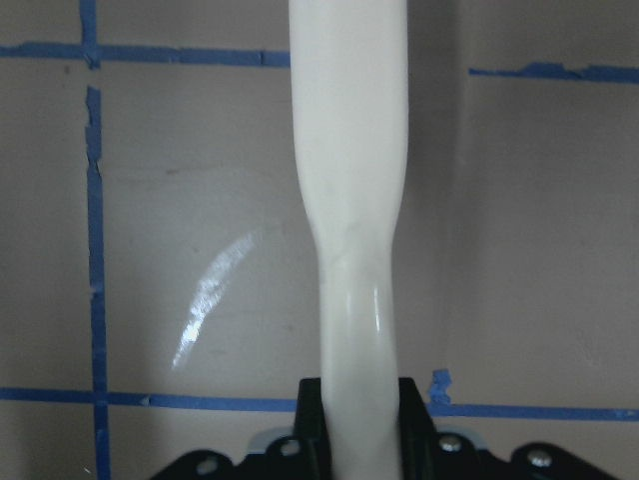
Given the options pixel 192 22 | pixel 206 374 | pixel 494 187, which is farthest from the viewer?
pixel 206 374

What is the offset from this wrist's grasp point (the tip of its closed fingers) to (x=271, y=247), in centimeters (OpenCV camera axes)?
(-4.5, -5.4, 14.2)

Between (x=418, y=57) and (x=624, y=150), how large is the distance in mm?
145

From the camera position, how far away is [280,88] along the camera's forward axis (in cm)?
28.5

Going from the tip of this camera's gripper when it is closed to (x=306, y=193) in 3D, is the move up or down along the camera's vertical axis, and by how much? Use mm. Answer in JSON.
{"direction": "up", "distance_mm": 74}

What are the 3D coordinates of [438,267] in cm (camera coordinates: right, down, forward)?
(7.8, 1.7, 30.6)

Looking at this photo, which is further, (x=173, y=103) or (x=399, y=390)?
(x=173, y=103)

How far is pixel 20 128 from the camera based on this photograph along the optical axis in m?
0.287

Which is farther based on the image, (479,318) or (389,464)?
(479,318)

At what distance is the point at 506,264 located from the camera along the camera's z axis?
0.307 m

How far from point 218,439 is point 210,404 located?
0.089 feet

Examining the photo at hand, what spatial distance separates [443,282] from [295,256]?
0.100 meters

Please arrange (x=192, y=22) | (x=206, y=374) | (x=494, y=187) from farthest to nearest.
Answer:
(x=206, y=374) > (x=494, y=187) > (x=192, y=22)

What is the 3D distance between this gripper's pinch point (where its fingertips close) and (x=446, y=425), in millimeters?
196

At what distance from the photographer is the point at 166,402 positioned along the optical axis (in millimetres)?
322

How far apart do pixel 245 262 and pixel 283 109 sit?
0.100 meters

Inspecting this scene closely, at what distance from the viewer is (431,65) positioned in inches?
11.13

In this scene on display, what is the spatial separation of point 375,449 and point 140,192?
225 millimetres

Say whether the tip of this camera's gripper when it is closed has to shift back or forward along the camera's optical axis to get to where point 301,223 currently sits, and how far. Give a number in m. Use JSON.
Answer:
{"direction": "forward", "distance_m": 0.140}

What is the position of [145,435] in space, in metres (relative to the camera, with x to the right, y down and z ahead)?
(-0.123, 0.136, 0.324)

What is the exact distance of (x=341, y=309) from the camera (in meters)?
0.142

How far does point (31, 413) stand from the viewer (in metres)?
0.323

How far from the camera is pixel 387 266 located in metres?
0.146

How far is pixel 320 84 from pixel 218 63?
0.527ft

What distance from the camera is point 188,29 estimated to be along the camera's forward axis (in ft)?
0.912

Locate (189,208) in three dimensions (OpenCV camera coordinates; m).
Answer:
(-0.084, -0.021, 0.297)
